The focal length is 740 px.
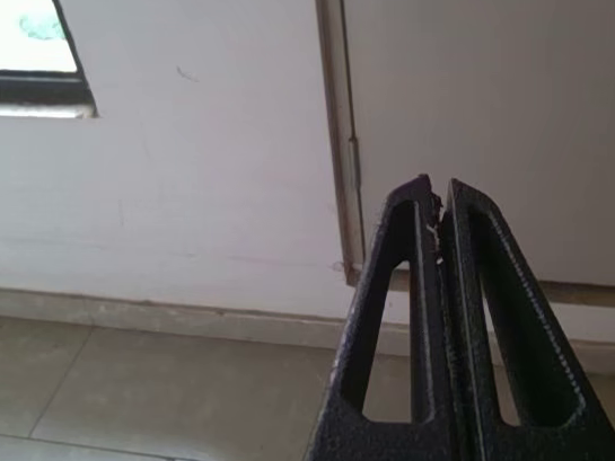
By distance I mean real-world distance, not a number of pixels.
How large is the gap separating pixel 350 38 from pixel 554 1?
0.296m

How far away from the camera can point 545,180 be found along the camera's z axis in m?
1.175

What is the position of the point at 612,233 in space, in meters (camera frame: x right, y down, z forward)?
(0.516, 0.006, 1.211)

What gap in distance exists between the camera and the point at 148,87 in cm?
120.8

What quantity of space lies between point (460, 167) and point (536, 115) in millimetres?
155

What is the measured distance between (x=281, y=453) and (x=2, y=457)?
51.4 cm

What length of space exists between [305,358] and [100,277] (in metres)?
0.445

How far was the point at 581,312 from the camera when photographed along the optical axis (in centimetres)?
129.8

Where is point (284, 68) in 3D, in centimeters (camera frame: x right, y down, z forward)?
(-3.1, -24.4, 112.4)

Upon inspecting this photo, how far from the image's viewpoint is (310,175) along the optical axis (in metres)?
1.245

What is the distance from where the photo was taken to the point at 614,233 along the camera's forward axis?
1210 mm

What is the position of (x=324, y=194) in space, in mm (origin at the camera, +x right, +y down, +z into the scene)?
(32, -61, 1265)

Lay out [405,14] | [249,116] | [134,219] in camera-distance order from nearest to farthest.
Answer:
[405,14] → [249,116] → [134,219]

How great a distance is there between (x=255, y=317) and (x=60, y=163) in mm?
465

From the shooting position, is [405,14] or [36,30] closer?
[405,14]

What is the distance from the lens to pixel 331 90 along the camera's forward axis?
114.3cm

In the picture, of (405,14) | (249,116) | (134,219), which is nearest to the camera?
(405,14)

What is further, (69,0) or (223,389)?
(223,389)

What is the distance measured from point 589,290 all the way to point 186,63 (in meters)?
0.793

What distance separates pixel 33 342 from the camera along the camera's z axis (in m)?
1.609

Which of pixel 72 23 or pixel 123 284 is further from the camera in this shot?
pixel 123 284

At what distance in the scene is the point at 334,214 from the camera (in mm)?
1290

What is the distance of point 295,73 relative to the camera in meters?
1.129
